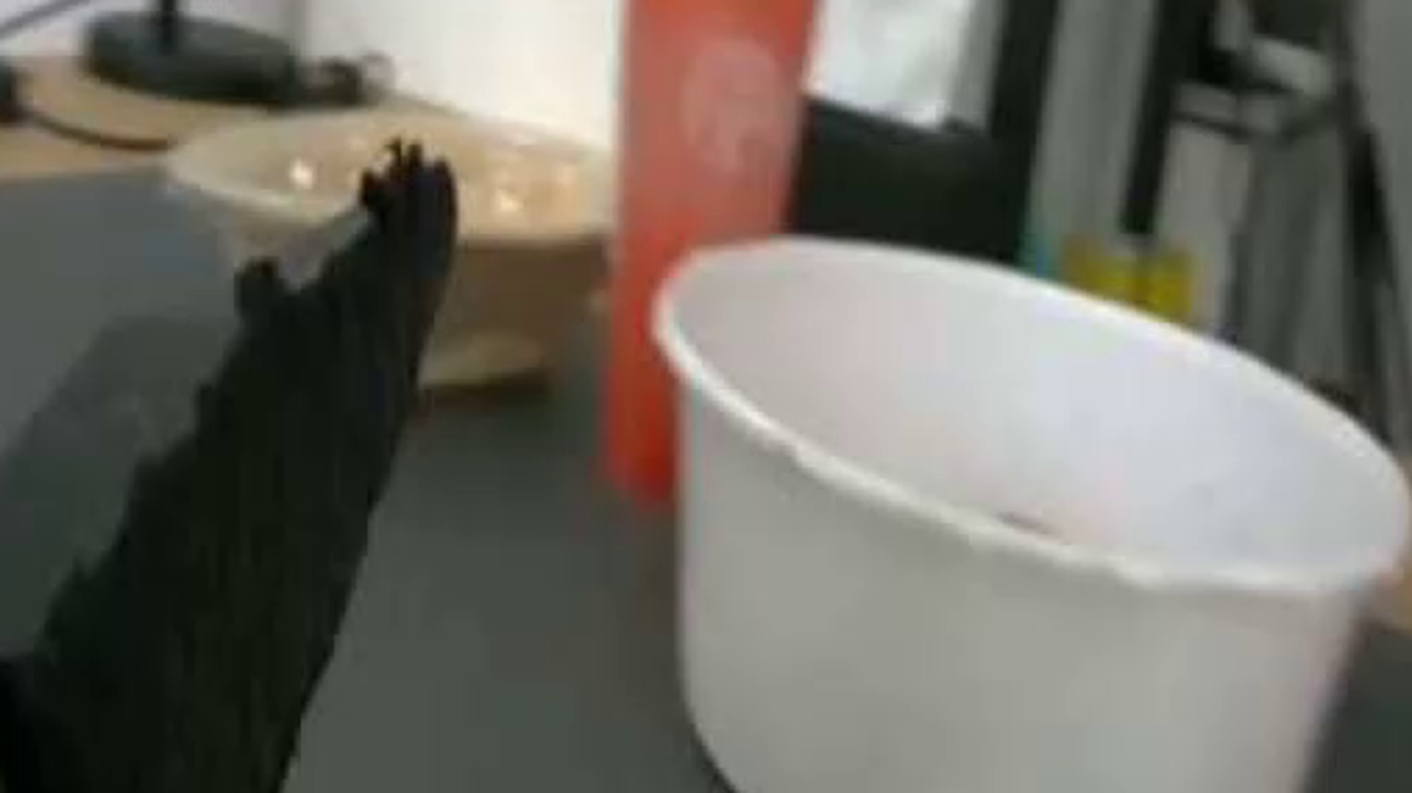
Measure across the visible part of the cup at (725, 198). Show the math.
Physical size ≈ 6.3 cm
Edges: (619, 193), (786, 201)
Apparent size = sqrt((786 - 619)^2 + (201 - 193)^2) = 167 px
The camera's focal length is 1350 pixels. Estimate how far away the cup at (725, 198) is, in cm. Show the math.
Distance = focal length * physical size / apparent size = 1350 * 6.3 / 167 = 50.9 cm
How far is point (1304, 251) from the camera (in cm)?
270.5
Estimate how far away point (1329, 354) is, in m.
2.79
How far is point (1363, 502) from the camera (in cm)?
40.0
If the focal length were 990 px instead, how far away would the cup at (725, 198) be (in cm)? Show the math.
Distance = focal length * physical size / apparent size = 990 * 6.3 / 167 = 37.3 cm
